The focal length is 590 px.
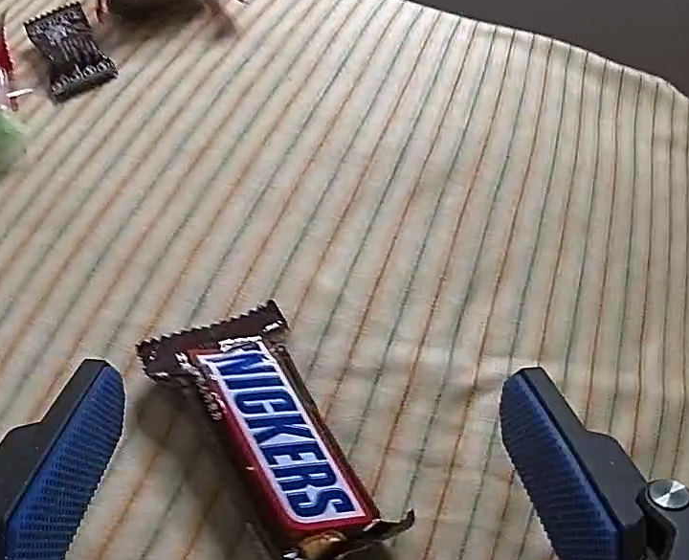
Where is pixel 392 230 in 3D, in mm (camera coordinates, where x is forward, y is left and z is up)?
(191, -16, 16)

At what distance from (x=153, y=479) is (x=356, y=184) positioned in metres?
0.116

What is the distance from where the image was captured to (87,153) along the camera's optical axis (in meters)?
0.195

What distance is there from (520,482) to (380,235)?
0.088m

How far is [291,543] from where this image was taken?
0.120m

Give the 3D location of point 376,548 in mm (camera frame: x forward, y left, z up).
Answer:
(137, -9, -68)

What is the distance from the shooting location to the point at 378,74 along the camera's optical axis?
0.229 meters

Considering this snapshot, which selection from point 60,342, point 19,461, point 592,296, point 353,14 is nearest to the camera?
point 19,461

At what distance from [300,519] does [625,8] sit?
0.568 meters

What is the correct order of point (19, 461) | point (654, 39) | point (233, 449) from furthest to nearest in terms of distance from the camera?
point (654, 39) → point (233, 449) → point (19, 461)

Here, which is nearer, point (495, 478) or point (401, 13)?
point (495, 478)

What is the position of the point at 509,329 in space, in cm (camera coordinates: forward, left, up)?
(17.6, -5.0, -1.6)

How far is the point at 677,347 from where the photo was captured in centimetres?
17.8

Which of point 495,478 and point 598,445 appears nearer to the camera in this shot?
point 598,445

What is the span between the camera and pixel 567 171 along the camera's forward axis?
0.212 m

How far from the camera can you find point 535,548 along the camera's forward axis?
140 mm

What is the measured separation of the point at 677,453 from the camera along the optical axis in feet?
0.516

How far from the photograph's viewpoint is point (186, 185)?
192mm

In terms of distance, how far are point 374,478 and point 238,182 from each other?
0.348 feet

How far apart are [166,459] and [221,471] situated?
0.58 inches

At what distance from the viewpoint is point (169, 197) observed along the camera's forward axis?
0.620 feet

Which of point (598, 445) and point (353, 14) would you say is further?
point (353, 14)

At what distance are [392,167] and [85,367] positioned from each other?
133mm
